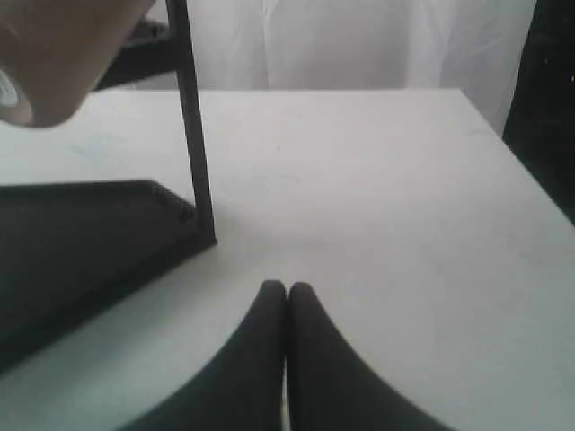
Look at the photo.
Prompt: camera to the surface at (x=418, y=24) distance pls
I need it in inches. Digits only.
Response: 28.4

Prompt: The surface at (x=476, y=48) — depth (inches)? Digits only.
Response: 28.3

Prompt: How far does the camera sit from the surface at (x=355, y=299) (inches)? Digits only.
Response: 13.2

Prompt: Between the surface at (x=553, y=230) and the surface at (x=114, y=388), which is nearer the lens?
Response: surface at (x=114, y=388)

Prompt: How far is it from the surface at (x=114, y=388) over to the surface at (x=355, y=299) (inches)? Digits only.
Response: 6.8

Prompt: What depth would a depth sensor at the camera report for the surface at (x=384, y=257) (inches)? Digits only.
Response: 14.7

